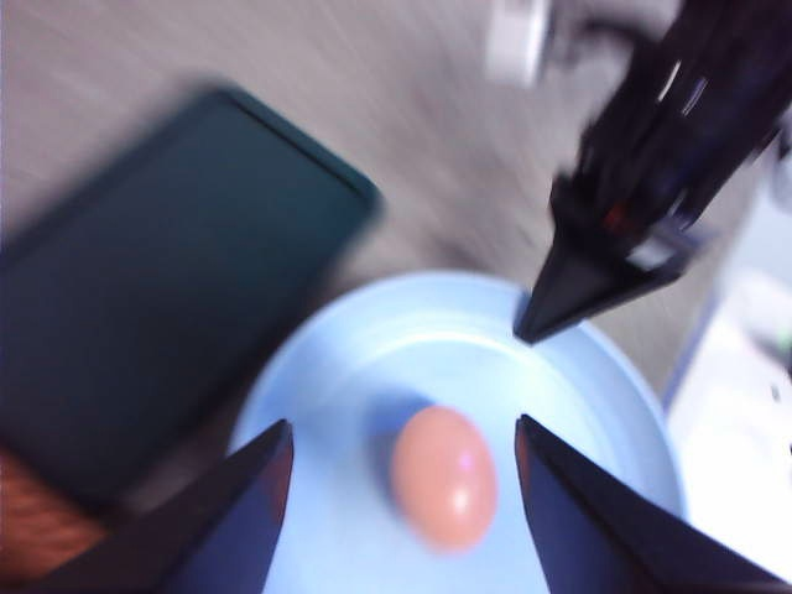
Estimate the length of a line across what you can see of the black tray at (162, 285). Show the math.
Physical size ≈ 25.6 cm
Opposite edges: (8, 447), (289, 122)
Size in the image = √((289 − 8)² + (447 − 122)²) = 430 px
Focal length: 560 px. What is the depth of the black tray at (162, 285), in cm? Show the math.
Depth = focal length × physical size / size in the image = 560 × 25.6 / 430 = 33.3 cm
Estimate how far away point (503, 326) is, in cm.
33.3
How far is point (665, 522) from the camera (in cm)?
8.2
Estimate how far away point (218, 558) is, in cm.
8.5
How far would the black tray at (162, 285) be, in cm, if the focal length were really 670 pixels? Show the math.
Depth = focal length × physical size / size in the image = 670 × 25.6 / 430 = 39.9 cm
